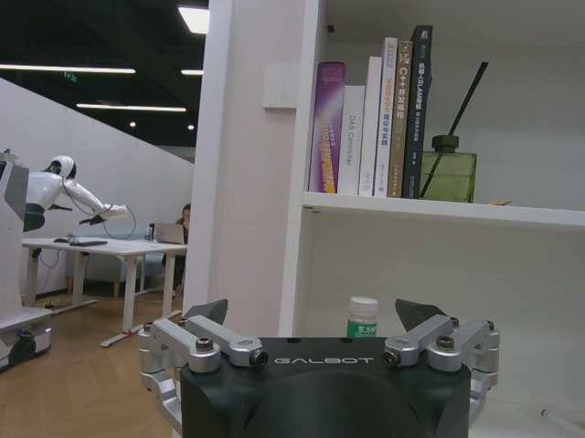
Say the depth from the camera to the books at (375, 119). about 0.52 m
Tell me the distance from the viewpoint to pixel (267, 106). about 0.74 m
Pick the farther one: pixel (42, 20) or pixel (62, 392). pixel (42, 20)
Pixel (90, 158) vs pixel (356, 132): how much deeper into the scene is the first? about 3.63 m
